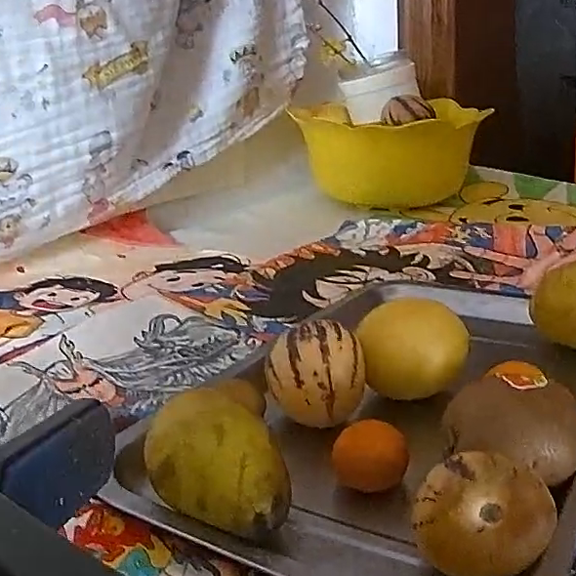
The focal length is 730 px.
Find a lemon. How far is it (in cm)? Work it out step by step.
Location: (412, 349)
Opposite edges: (403, 297), (427, 398)
Size in the image = sqrt((427 - 403)^2 + (398 - 297)^2) = 104 px
Physical size ≈ 5.5 cm
Depth = focal length * physical size / size in the image = 730 * 5.5 / 104 = 38.6 cm
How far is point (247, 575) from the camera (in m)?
0.252
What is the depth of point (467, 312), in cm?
49.7
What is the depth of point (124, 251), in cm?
64.0
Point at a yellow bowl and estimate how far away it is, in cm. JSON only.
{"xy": [390, 155], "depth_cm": 72.7}
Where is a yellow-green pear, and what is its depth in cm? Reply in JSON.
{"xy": [220, 461], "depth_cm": 25.9}
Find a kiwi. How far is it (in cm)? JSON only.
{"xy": [514, 424], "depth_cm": 28.1}
